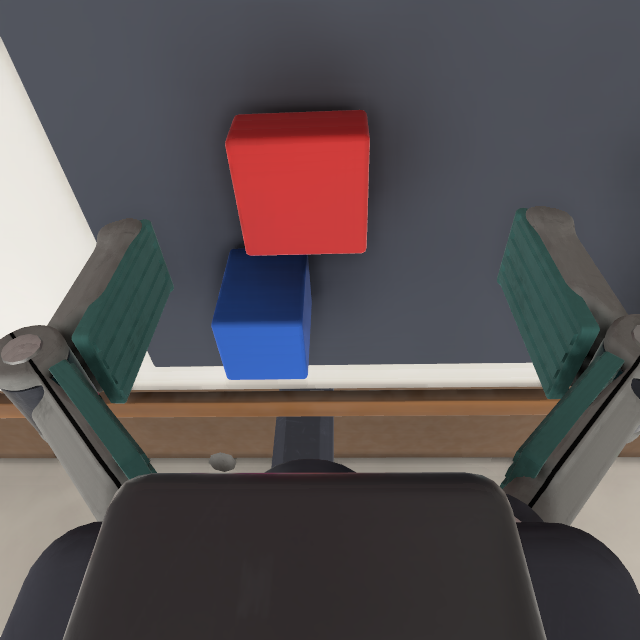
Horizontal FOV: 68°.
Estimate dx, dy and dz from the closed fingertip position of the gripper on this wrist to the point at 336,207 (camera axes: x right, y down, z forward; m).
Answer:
(0.003, -0.019, 0.030)

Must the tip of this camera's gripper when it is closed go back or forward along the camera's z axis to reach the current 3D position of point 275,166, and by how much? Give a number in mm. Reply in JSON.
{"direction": "forward", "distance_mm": 20}

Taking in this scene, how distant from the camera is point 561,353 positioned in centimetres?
10.0

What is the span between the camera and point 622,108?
171 millimetres

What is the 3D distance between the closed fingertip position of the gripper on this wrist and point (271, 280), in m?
0.070

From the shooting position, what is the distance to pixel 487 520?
3.4 cm

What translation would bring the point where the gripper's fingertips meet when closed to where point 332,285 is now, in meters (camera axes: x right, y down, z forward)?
(0.003, 0.003, 0.099)

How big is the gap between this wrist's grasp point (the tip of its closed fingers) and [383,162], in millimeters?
71

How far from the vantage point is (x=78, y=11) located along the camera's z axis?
15.3cm

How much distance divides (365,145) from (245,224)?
0.166 ft

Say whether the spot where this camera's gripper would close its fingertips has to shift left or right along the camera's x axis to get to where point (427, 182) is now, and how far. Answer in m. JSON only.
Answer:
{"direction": "right", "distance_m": 0.041}

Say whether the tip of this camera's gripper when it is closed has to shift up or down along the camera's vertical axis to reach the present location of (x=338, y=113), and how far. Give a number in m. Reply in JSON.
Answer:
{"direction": "up", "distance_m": 0.049}

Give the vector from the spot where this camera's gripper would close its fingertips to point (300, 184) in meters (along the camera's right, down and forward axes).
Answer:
(-0.010, -0.025, 0.024)

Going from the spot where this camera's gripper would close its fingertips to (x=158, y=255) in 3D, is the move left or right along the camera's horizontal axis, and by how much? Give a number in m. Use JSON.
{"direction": "left", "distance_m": 0.048}

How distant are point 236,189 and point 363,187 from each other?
4.3cm

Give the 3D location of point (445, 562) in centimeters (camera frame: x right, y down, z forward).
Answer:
(0.8, 1.6, 3.2)

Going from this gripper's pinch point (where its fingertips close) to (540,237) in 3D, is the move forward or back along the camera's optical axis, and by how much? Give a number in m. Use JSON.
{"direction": "back", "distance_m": 0.021}

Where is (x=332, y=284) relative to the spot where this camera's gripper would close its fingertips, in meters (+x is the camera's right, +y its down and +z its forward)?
(0.003, 0.003, 0.099)

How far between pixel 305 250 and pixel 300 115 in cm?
4.7

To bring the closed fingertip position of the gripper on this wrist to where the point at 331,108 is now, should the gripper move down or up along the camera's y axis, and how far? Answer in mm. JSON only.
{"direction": "up", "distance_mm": 57}
